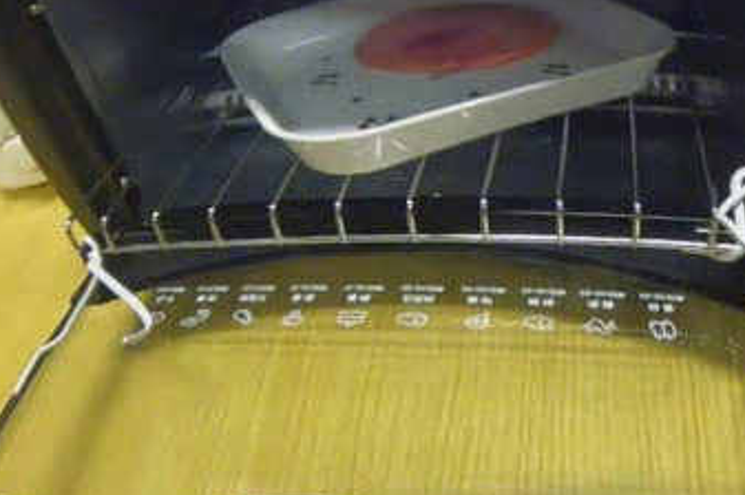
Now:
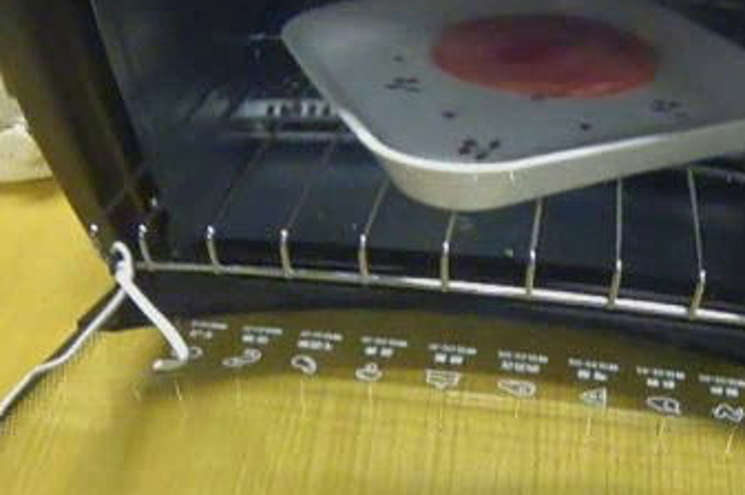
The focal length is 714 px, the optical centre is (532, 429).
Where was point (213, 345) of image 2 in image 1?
[173, 308]
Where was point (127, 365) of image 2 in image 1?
[105, 334]
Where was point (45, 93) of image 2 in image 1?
[27, 107]
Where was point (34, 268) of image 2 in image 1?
[40, 261]
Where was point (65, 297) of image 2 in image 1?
[62, 282]
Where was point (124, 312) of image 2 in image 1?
[100, 289]
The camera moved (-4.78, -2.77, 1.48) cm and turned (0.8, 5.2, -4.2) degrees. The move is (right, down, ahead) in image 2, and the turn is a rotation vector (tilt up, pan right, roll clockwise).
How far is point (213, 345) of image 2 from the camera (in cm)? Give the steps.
Same point in image 1: (173, 308)
Lens distortion: too large to triangulate
Depth ≈ 22.7 cm
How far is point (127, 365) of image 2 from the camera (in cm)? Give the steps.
Same point in image 1: (105, 334)
Lens distortion: too large to triangulate
Depth ≈ 22.5 cm
